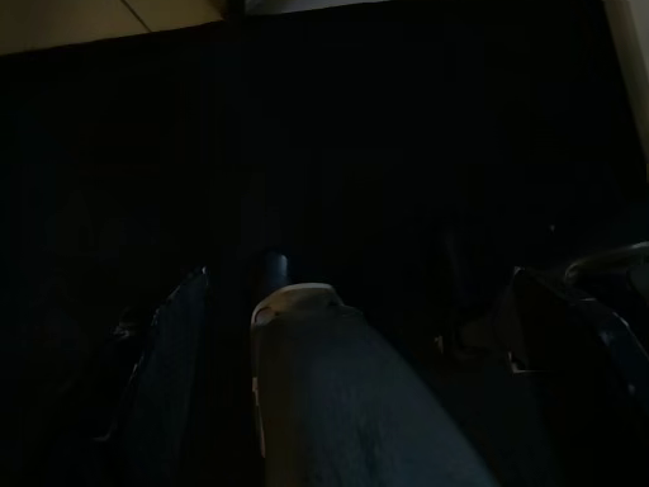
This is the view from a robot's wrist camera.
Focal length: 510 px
deeper object, the surface at <174, 401> vs the surface at <50, 321>: surface at <50, 321>
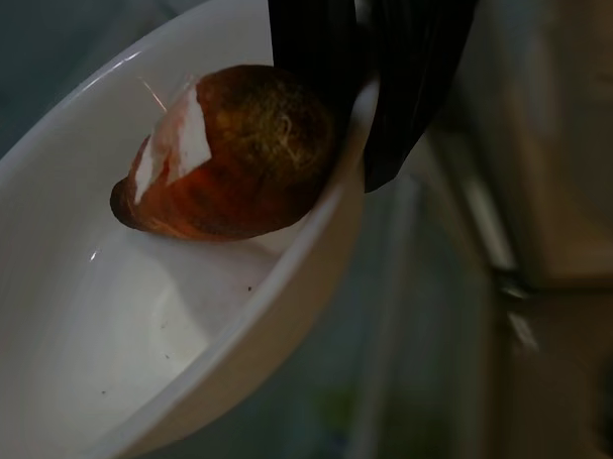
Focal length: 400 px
deeper object, the surface at <52, 236> vs the surface at <558, 213>: surface at <558, 213>
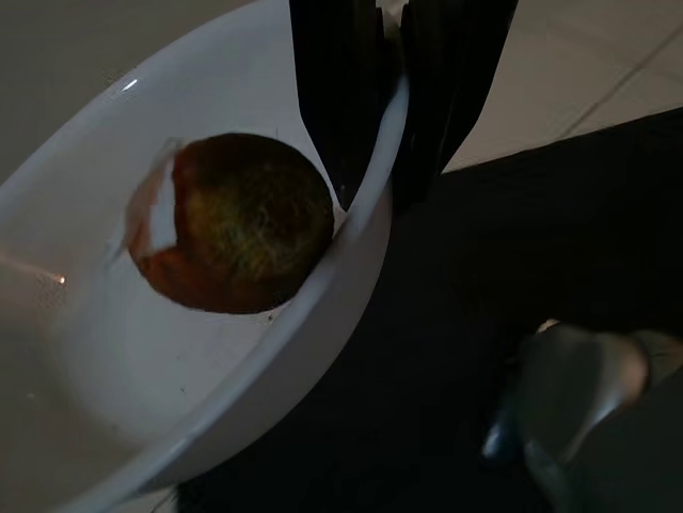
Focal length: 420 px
deeper object, the surface at <57, 315> vs the surface at <209, 251>: surface at <57, 315>
